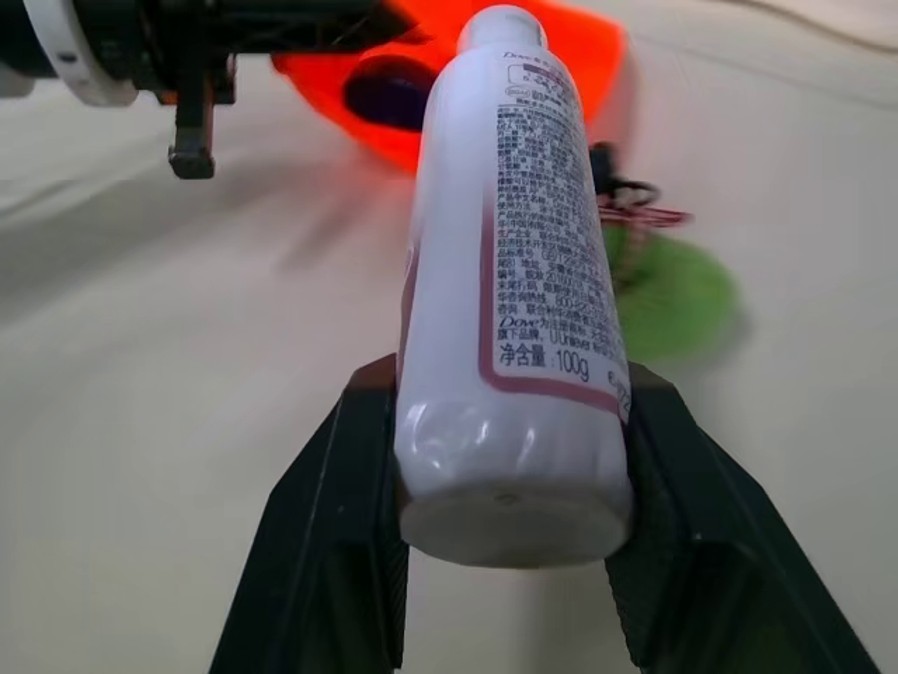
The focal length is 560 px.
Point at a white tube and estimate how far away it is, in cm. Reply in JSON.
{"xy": [512, 410], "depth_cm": 6.2}
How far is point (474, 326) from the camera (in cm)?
6.8
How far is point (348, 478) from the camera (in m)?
0.061
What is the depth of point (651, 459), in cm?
6.3
